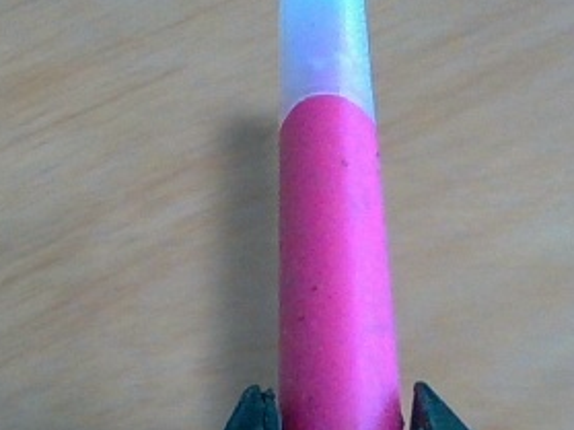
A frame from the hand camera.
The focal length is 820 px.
Q: am i right that the pink marker @ (330, 231) is further from camera than the surface at (40, 95)
[1] No
[2] Yes
A: 1
Q: In this picture, how far from the camera is the surface at (313, 75)?
[1] 131 mm
[2] 1193 mm
[3] 572 mm
[4] 274 mm
A: 1
Q: Tell me the distance from the camera to the surface at (15, 161).
[1] 178 mm
[2] 365 mm
[3] 255 mm
A: 1
Q: If I'm looking through this camera, how far away is the surface at (441, 420)?
[1] 91 mm
[2] 168 mm
[3] 50 mm
A: 1
Q: How far would I have to move to get from the pink marker @ (330, 231) to the surface at (89, 268) in a straight line?
[1] 30 mm
[2] 144 mm
[3] 14 mm
[4] 66 mm
A: 4
Q: How much distance separates the camera from the surface at (309, 83)?
[1] 130 mm
[2] 285 mm
A: 1
Q: Guess how far the surface at (87, 126) is from the lens.
[1] 91 mm
[2] 187 mm
A: 2
Q: Depth reading at the surface at (89, 268)?
[1] 233 mm
[2] 341 mm
[3] 159 mm
A: 3
